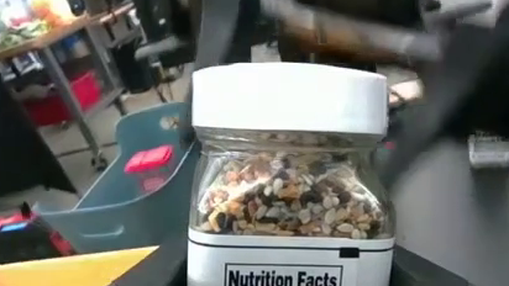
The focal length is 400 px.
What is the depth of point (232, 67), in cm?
7.6
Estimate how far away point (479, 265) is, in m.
0.358
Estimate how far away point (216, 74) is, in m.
0.078
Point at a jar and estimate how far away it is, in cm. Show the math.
Location: (292, 215)
Edge pixels: (189, 229), (393, 232)
Span in the image = √((393 - 189)² + (232 - 229)²) = 204 px
Actual span ≈ 4.1 cm
Depth = focal length · actual span / span in the image = 400 · 4.1 / 204 = 8.0 cm
